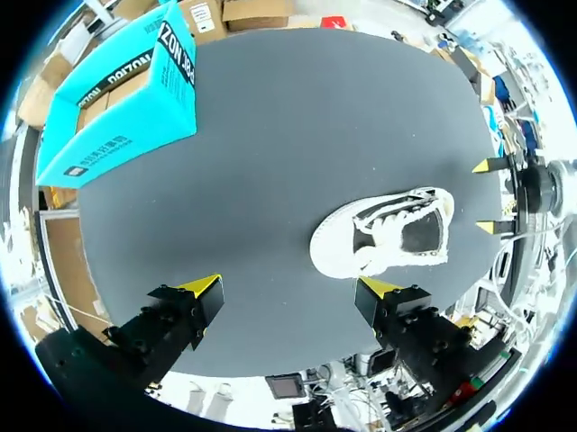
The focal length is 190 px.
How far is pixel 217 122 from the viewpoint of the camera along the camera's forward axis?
25.3 cm

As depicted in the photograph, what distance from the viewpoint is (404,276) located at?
29.1cm

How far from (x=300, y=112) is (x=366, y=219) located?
0.18m

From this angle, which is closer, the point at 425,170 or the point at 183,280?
the point at 183,280

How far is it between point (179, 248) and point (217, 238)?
6.8 centimetres

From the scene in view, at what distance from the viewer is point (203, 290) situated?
0.279ft

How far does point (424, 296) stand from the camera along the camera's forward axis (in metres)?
0.06

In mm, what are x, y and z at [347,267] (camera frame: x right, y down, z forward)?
(74, 73, 232)

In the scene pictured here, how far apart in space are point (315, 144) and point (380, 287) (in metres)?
0.23

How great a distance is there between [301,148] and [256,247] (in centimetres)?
15.8

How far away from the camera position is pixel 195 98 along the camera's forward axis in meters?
0.25

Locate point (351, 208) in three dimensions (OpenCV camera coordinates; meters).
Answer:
(0.083, -0.004, 0.251)

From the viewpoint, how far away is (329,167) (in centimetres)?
27.0

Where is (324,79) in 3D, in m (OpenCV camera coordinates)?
(0.057, -0.225, 0.265)

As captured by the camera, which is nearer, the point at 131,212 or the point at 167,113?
the point at 167,113

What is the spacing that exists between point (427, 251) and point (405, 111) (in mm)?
262

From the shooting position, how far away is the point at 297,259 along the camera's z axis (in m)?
0.27

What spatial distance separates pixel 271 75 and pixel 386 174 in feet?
0.82

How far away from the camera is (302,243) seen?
0.27 metres

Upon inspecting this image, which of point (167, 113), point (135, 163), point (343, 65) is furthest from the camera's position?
point (343, 65)

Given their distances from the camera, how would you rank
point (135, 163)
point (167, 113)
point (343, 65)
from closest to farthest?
point (167, 113) → point (135, 163) → point (343, 65)

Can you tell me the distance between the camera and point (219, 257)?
0.856 ft
